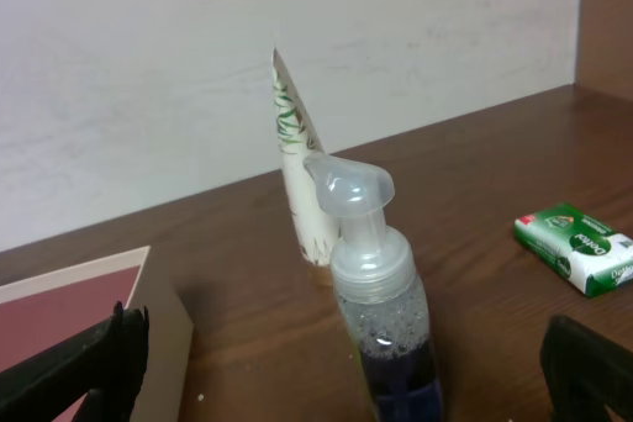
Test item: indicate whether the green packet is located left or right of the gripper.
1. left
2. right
2. right
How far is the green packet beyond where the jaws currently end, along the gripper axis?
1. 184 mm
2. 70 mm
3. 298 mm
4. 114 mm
1. 184 mm
